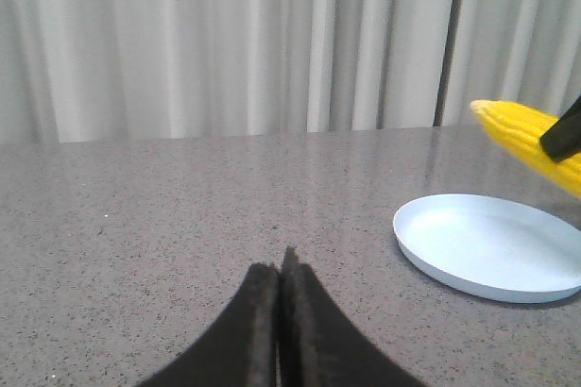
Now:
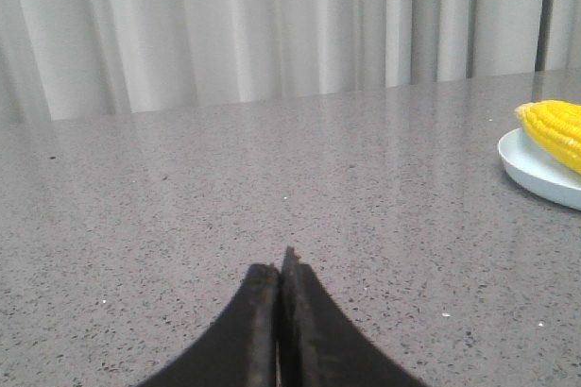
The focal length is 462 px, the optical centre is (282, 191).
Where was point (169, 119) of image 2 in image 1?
[99, 153]
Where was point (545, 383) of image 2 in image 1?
out of view
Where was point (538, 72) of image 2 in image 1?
[435, 127]
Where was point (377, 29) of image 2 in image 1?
[301, 80]
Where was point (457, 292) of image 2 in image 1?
hidden
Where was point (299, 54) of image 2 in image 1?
[230, 95]
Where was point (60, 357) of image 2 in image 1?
out of view
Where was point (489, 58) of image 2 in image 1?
[396, 112]
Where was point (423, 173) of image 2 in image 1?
[334, 237]
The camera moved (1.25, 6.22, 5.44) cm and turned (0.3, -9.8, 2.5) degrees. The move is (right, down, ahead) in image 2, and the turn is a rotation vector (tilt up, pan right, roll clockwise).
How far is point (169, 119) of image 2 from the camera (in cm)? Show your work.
Match in image 1: (99, 153)
Lens distortion: small
Corrected for the turn = (99, 153) rotated by (-0.3, 9.8, -2.5) degrees = (184, 163)
Parallax in y = 163 - 119 = 44 px
Pixels from centre = 163 - 191 = -28 px
Depth = (focal length · move down - pixels from centre · move ahead) / parallax = (462 · 6.22 - (-28) · 5.44) / 44 = (2873.64 - (-152.32)) / 44 = 3025.96 / 44 = 68.8 cm
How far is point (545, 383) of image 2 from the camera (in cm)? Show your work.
Match in image 1: out of view, so can't triangulate
Estimated depth ≈ 19.3 cm
